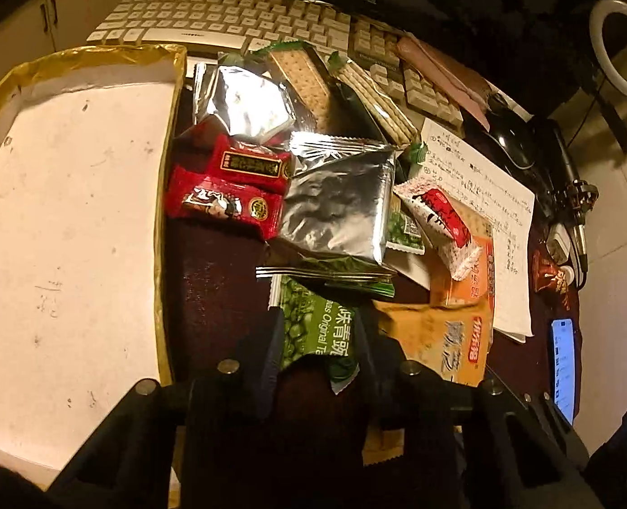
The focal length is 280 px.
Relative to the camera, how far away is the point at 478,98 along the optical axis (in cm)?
25.0

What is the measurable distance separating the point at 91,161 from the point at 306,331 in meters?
0.176

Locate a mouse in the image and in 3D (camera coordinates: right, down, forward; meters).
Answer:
(510, 138), at (0.245, -0.143, 0.260)

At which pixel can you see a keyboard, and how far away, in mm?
(239, 16), 195 mm

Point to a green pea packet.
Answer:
(320, 328)

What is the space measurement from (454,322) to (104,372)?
0.598 feet

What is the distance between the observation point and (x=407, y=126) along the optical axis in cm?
17.3

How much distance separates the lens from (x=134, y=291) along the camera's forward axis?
4.79 inches

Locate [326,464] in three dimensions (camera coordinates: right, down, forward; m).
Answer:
(0.006, 0.112, 0.118)

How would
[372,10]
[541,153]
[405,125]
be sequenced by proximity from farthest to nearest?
[541,153] → [372,10] → [405,125]

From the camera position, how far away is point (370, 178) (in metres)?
0.136

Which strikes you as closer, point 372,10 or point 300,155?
point 300,155

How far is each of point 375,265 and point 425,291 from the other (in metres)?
0.071

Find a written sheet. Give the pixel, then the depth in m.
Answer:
[478, 183], 0.239 m

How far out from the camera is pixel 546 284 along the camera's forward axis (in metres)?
0.208

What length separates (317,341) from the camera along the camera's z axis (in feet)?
0.429

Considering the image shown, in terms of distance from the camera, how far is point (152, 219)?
0.454ft

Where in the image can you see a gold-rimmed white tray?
[72, 219]

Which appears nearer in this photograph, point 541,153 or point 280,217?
point 280,217

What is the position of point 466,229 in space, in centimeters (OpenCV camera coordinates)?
(9.3, -1.5, 15.1)

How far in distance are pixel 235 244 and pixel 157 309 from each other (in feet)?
0.204

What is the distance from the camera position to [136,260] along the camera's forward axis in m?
0.128

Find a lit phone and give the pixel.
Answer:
[564,368]
